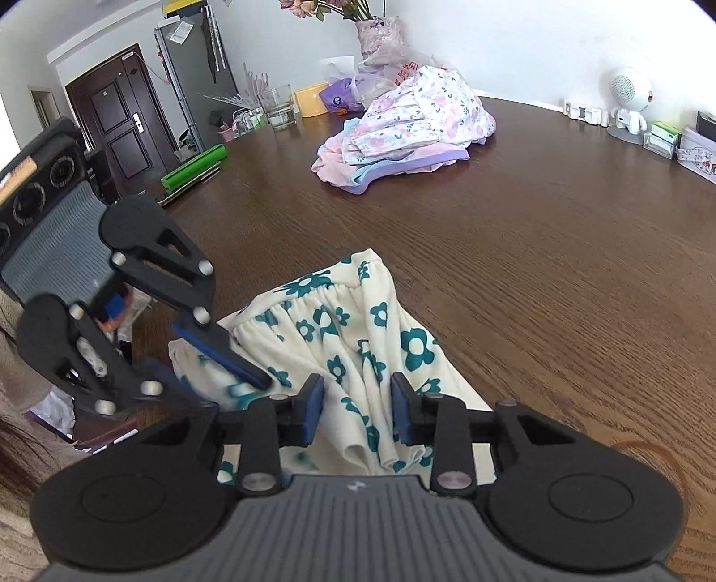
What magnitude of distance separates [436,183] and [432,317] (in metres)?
0.196

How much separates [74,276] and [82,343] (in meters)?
0.040

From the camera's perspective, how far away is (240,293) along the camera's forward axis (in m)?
0.274

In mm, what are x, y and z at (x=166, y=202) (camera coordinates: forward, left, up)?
(531, 362, 187)

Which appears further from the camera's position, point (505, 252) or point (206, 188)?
point (206, 188)

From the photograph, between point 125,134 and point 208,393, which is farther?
point 125,134

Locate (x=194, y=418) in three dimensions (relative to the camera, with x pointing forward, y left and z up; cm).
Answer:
(7.8, 4.4, -3.1)

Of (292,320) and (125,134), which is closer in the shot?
(292,320)

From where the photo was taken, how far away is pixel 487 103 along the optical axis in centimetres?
58.8

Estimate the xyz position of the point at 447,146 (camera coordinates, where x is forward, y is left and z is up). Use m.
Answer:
(0.349, -0.103, 0.181)

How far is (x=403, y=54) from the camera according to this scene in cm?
67.6

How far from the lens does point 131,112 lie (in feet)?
10.272

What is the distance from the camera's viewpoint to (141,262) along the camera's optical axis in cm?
15.5

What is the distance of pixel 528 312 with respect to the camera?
19.3cm

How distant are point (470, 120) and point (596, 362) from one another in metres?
0.343

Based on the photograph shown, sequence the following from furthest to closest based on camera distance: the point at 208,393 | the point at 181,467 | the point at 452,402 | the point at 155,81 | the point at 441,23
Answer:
the point at 155,81, the point at 441,23, the point at 208,393, the point at 452,402, the point at 181,467

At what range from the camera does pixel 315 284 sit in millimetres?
192

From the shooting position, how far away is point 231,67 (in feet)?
7.491

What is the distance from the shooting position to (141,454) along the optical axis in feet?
0.178

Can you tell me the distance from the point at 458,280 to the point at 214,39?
3.280 meters

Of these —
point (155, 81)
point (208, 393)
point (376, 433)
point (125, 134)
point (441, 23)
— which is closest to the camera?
point (376, 433)

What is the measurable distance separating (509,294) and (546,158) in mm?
265
